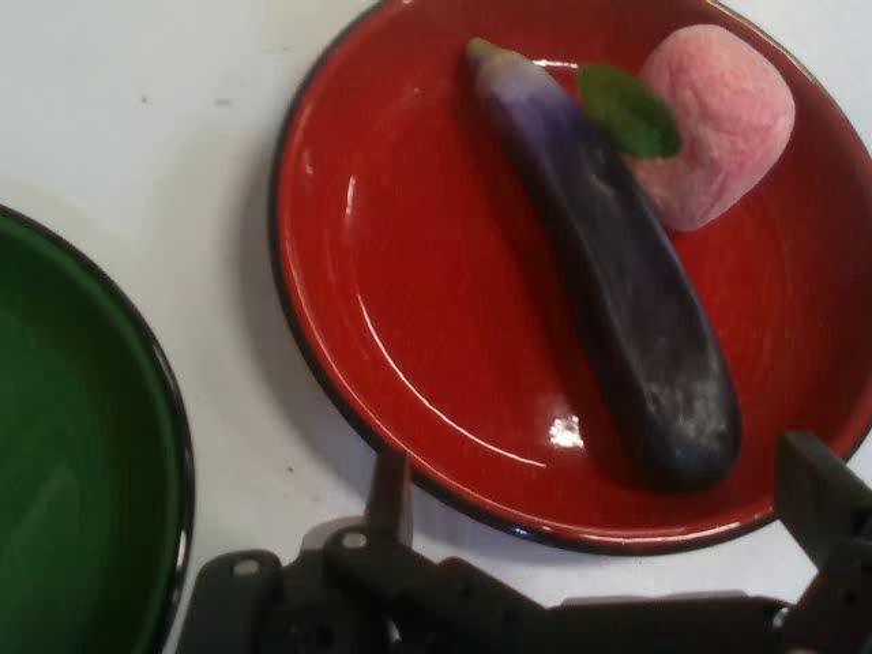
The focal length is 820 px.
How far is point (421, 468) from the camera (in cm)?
26.4
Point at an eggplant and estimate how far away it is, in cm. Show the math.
Location: (649, 341)
Opposite edges: (532, 62), (709, 484)
Apparent size = sqrt((709 - 532)^2 + (484 - 62)^2) = 458 px
Physical size: about 17.8 cm
Distance = focal length * physical size / apparent size = 820 * 17.8 / 458 = 31.9 cm
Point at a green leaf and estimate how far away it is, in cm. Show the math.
Location: (621, 105)
Opposite edges: (581, 65), (672, 155)
Apparent size = sqrt((672 - 581)^2 + (155 - 65)^2) = 128 px
Physical size: about 5.3 cm
Distance = focal length * physical size / apparent size = 820 * 5.3 / 128 = 34.0 cm
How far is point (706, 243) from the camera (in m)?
0.349
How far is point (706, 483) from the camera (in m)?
0.293
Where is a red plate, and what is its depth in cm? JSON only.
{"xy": [423, 293], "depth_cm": 32.0}
